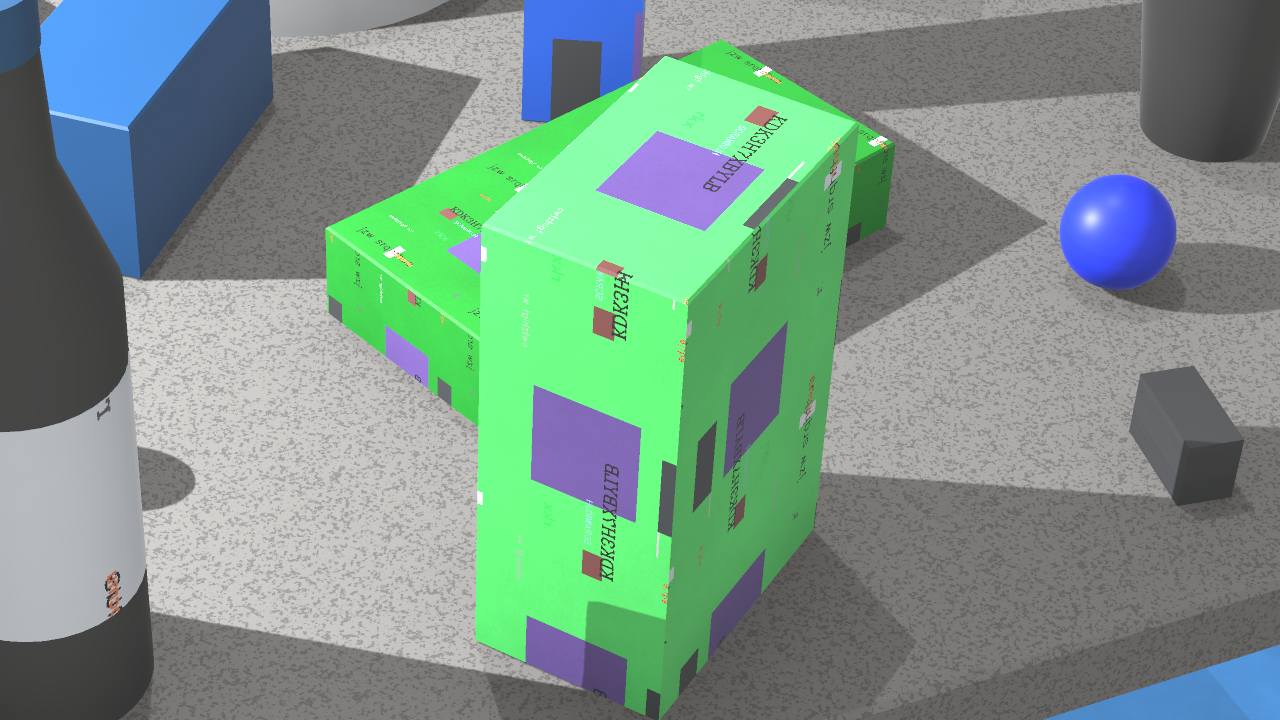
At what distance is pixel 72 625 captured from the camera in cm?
79.9

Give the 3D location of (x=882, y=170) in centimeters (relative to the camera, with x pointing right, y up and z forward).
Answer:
(8.4, 6.6, 101.5)

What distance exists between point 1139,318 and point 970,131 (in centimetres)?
12.0

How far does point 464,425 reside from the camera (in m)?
0.94

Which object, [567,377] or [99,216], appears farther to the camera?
[99,216]

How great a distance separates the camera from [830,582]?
0.89 metres

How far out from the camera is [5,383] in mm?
742

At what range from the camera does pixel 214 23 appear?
1.01 metres

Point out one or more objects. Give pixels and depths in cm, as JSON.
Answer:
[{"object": "ball", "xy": [1118, 232], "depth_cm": 98.6}, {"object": "box", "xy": [656, 379], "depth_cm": 76.6}]

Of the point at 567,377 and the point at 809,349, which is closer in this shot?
the point at 567,377

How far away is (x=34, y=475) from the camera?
76.3cm

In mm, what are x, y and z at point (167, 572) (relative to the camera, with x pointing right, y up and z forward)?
(-142, -64, 881)

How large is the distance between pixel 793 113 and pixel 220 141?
293 mm

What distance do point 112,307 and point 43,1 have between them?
402 mm

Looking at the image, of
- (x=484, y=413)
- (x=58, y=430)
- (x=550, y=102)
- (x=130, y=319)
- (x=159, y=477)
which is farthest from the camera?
(x=550, y=102)

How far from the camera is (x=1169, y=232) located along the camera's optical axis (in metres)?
0.99

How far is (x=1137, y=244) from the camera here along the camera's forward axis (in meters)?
0.99

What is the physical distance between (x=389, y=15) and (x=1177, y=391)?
0.36 meters
